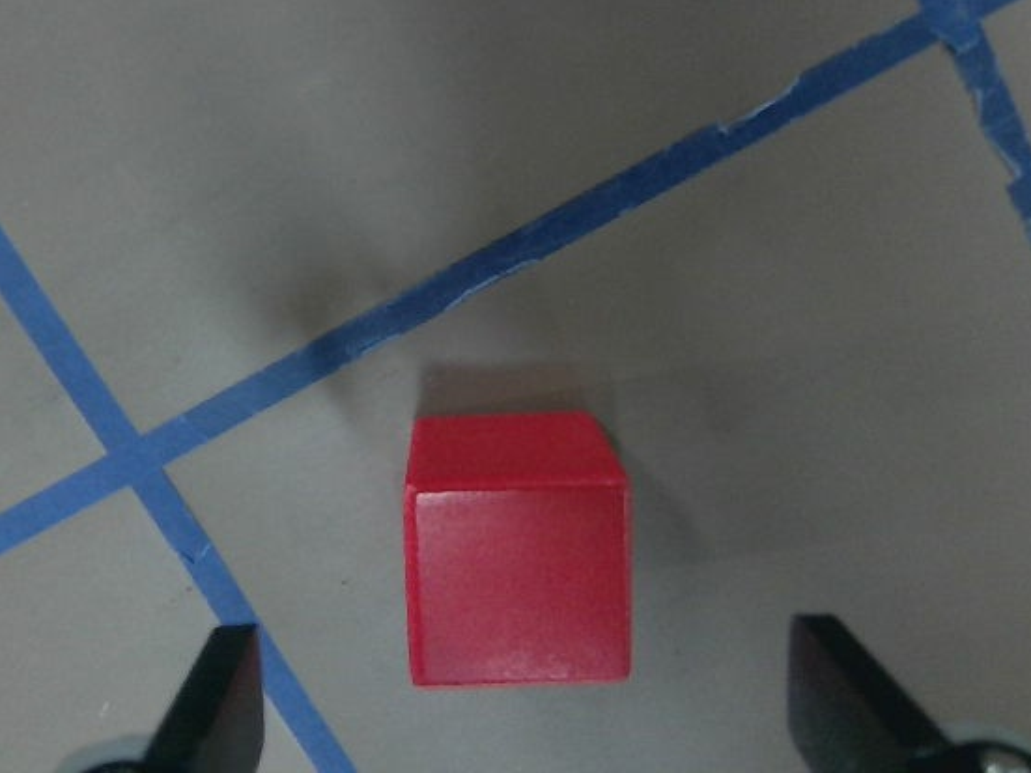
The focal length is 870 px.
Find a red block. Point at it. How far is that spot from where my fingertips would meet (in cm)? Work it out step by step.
Where the fingertips would meet: pixel (518, 638), depth ≈ 16.0 cm
Red block: pixel (514, 497), depth ≈ 18.5 cm
Forward = object depth - fingertip depth = 18.5 - 16.0 = 2.5 cm
Right of the fingertips ≈ 0.1 cm
Down from the fingertips ≈ -2.1 cm
Total distance = sqrt(forward^2 + right^2 + down^2) = sqrt(2.5^2 + 0.1^2 + (-2.1)^2) = 3.3 cm
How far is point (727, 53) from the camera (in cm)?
21.4
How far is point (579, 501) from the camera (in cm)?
18.6
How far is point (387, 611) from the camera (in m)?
0.242
